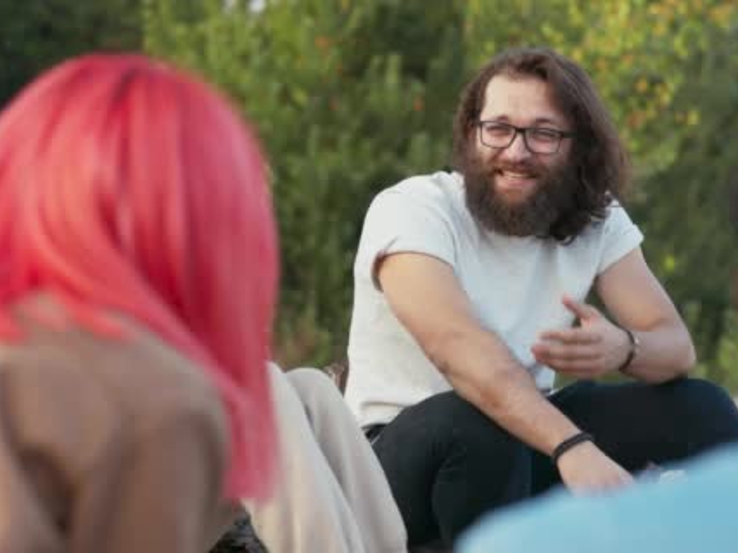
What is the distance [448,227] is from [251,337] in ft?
7.30

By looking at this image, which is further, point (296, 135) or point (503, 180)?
point (296, 135)

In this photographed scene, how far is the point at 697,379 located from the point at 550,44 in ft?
20.8

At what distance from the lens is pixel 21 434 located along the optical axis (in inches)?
70.0

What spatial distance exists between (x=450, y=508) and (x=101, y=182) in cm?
222

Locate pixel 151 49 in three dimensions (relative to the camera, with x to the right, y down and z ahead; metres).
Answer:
(-1.31, -1.36, 11.10)

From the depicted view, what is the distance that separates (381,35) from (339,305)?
64.3 inches

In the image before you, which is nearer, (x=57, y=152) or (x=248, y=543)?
(x=57, y=152)

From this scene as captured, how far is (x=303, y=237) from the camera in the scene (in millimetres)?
10449

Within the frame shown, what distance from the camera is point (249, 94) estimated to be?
10335 mm

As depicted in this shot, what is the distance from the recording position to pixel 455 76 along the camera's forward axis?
10461mm

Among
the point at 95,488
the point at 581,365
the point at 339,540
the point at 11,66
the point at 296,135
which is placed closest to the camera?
the point at 95,488

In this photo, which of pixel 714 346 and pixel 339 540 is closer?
pixel 339 540

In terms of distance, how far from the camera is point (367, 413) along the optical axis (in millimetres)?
4262

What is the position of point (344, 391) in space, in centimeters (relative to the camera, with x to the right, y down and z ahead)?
(-6, 28, 448)

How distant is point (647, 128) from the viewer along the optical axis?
10915 mm

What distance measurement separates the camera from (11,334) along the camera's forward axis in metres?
1.78

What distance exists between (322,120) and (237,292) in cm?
861

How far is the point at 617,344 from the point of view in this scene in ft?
13.2

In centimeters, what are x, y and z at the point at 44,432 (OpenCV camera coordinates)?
(-31, 15, 176)

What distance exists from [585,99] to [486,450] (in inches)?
36.2

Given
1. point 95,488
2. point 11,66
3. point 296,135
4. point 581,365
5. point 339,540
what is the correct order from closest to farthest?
point 95,488 → point 339,540 → point 581,365 → point 296,135 → point 11,66

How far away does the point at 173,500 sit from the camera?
1862 millimetres
